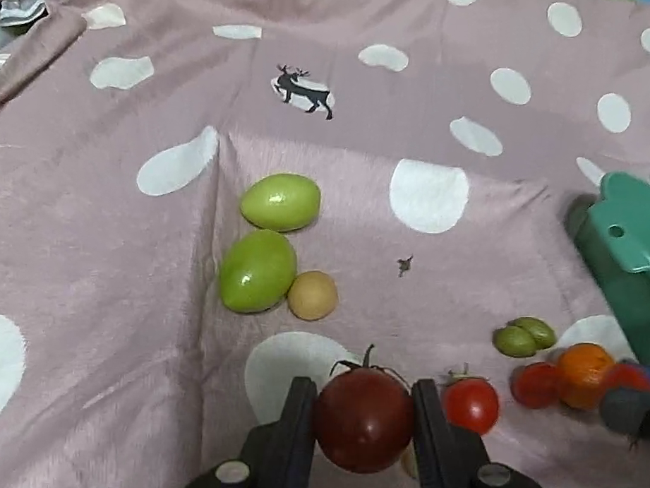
Query: which direction does the pink dotted cloth at pixel x=85, y=260 need to be dragged to reach the small tan fruit at pixel x=312, y=294, right or left?
Result: right
Query: which way does the pink dotted cloth at pixel x=85, y=260 move in the image to get to the dark red tomato at pixel x=363, y=421, up or down?
Result: down
Query: is the pink dotted cloth at pixel x=85, y=260 farther from the camera than the dark red tomato at pixel x=363, y=421 or closer? one word please
Result: farther
Query: Is the small tan fruit at pixel x=312, y=294 too wide for gripper fingers that max out at 1.6 cm? Write 1 for yes and 0 for no.
Result: 1
Query: From the small tan fruit at pixel x=312, y=294 to the dark red tomato at pixel x=363, y=421: what is the 3D move in camera-relative left/right, up/down and forward/back? In cm, please. Count right and up and forward as positive.
Result: 2.9, -2.8, -12.4
